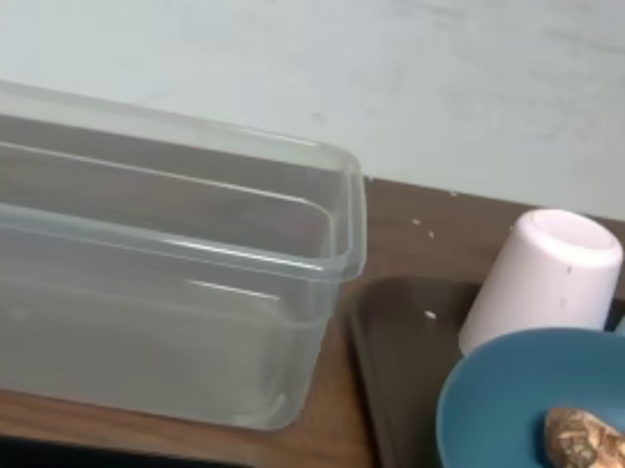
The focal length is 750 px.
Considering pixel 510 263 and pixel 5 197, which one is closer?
pixel 510 263

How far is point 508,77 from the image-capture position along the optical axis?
587 mm

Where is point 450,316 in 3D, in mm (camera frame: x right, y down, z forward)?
(84, 51, 456)

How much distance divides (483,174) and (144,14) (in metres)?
0.296

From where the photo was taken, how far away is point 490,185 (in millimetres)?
631

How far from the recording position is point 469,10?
562 mm

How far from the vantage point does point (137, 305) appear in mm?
305

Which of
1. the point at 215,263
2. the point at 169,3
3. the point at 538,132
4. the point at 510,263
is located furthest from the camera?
the point at 538,132

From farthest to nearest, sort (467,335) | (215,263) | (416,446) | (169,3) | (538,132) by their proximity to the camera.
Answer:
(538,132)
(169,3)
(467,335)
(416,446)
(215,263)

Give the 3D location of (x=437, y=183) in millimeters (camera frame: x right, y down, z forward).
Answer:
(104, -42, 630)

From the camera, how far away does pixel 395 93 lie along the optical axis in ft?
1.947

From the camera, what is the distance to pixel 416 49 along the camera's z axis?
57.6cm

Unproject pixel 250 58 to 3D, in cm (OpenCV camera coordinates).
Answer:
(-4.8, -13.3, 58.0)

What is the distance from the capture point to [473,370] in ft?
1.098

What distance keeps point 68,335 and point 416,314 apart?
0.214 meters

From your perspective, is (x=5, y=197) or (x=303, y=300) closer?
(x=303, y=300)

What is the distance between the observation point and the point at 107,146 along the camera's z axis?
0.412 m

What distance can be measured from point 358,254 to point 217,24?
0.322 metres

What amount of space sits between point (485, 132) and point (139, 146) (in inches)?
12.13

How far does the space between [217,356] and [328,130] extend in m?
0.324

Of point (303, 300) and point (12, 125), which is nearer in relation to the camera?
point (303, 300)

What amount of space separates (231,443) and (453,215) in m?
0.319

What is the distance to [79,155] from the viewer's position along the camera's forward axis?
0.415 meters
